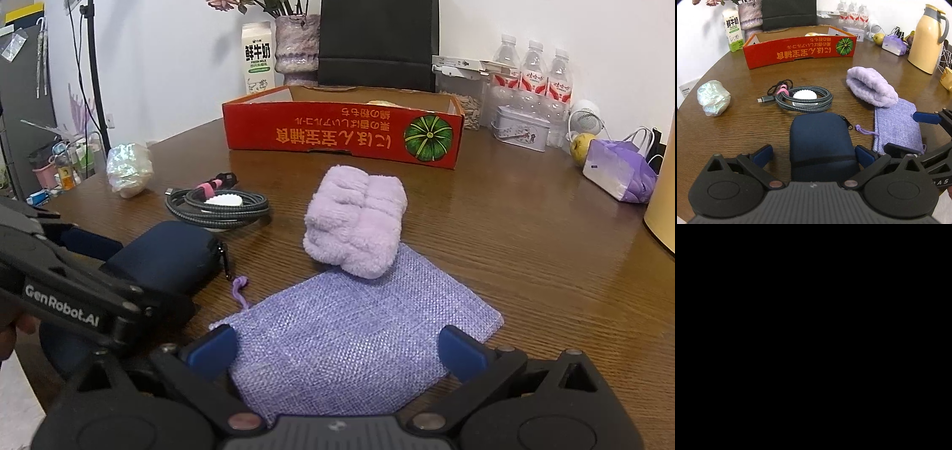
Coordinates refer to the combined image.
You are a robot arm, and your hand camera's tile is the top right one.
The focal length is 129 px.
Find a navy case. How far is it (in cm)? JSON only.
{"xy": [820, 143], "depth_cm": 13.0}
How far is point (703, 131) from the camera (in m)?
0.170
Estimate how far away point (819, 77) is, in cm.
27.3
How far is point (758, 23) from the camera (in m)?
0.457
